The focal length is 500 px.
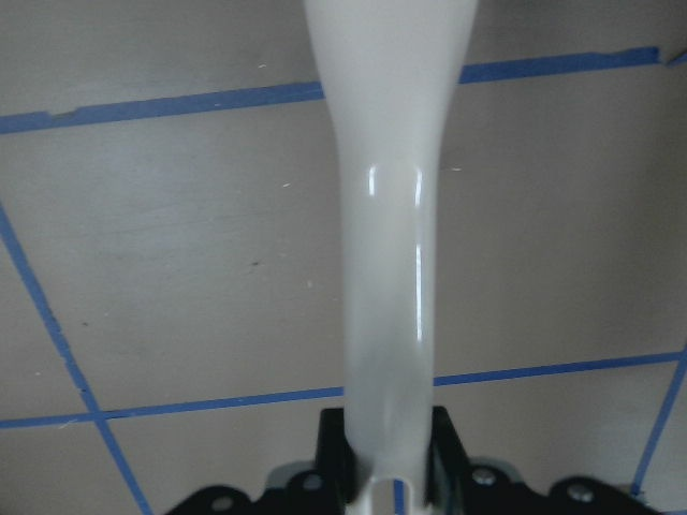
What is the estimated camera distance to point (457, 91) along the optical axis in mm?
283

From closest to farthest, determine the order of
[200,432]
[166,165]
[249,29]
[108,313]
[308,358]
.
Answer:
[249,29] → [166,165] → [108,313] → [308,358] → [200,432]

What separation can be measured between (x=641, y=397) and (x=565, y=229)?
0.658 ft

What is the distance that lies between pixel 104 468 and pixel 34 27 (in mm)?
365

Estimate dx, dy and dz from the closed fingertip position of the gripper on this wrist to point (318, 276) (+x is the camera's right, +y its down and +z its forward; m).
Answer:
(-0.031, -0.046, 0.184)

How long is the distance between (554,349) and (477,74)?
22.8 cm

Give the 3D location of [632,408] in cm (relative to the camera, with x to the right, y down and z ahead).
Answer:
(25.3, 13.1, 43.7)

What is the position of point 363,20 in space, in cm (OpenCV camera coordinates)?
(0.4, -4.9, 10.2)

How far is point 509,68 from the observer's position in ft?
0.91

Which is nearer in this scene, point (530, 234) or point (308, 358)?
point (530, 234)

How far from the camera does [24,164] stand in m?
0.29

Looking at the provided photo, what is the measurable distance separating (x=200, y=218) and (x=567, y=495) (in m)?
0.26

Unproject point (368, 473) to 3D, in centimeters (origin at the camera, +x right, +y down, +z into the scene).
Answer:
(0.6, 5.6, 13.0)

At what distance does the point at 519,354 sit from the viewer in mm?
395

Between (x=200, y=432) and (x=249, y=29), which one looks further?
(x=200, y=432)

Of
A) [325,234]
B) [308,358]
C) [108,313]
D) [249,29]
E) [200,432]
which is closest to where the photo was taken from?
[249,29]

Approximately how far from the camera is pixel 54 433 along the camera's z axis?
417mm

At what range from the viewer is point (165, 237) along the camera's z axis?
32.3cm

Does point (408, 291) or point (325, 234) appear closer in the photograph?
point (408, 291)

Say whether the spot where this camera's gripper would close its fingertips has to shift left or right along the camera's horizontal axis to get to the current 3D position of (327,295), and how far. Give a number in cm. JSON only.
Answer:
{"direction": "left", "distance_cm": 2.4}

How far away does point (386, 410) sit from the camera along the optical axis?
0.12m

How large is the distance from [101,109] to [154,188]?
5.2 centimetres

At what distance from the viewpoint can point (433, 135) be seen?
0.367 feet

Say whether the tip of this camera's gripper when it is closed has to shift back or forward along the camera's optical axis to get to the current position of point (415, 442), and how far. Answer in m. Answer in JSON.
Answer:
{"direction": "back", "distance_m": 0.032}

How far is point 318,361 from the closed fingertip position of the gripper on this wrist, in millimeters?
230

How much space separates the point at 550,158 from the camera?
308 millimetres

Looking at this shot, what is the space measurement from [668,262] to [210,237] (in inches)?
12.59
